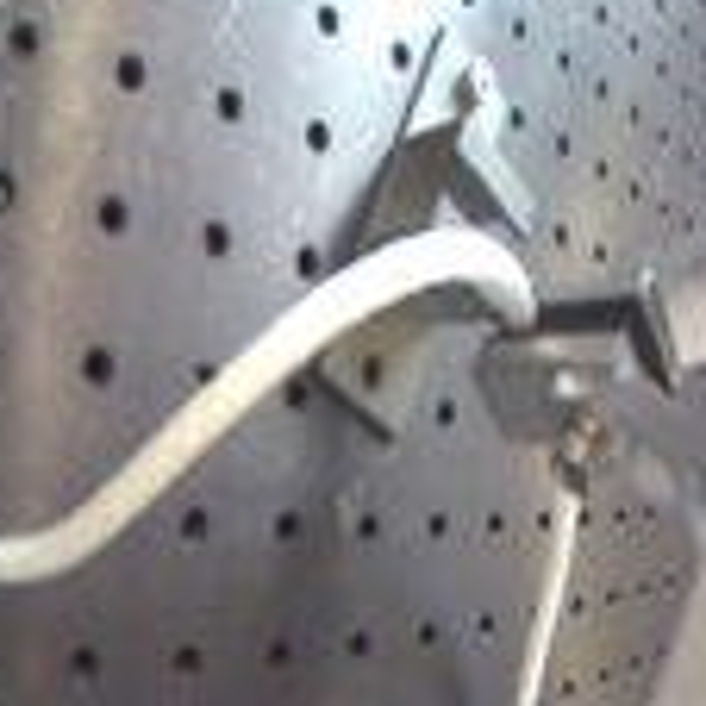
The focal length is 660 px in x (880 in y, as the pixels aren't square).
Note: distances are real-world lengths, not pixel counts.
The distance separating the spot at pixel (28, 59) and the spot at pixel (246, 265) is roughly 6.4 cm.
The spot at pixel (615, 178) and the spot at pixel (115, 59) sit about 18.6 cm from each other.
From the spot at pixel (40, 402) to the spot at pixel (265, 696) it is 7.6 cm.
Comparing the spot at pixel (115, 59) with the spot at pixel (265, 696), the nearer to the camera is the spot at pixel (115, 59).
